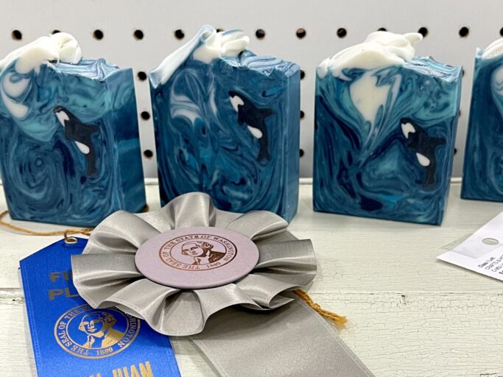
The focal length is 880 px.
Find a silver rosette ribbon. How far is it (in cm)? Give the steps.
Location: (190, 263)
Opposite edges: (72, 270), (314, 258)
Apparent span = √((314 − 72)² + (270 − 258)²) = 242 px
Physical span ≈ 9.4 cm
Depth = focal length × physical span / apparent span = 880 × 9.4 / 242 = 34.2 cm
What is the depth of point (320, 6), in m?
0.42
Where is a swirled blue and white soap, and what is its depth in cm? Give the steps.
Location: (227, 124)
Opposite edges: (194, 36), (259, 208)
Apparent span = √((259 − 194)² + (208 − 36)²) = 184 px
Physical span ≈ 8.0 cm
Depth = focal length × physical span / apparent span = 880 × 8.0 / 184 = 38.3 cm
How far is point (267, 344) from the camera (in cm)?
31.1
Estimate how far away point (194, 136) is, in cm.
38.7
